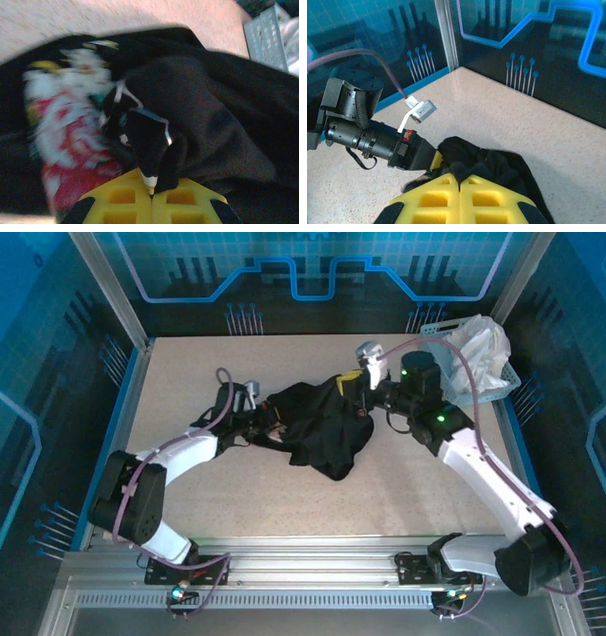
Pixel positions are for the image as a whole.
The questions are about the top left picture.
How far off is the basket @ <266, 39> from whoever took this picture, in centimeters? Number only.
48.3

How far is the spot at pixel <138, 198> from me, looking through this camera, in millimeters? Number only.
63

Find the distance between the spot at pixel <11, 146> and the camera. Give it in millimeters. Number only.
132

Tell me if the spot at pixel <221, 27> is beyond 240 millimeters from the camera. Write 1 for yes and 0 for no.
1

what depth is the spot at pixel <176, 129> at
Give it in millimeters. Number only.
69

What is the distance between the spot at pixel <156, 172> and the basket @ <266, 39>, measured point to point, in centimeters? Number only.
56.5

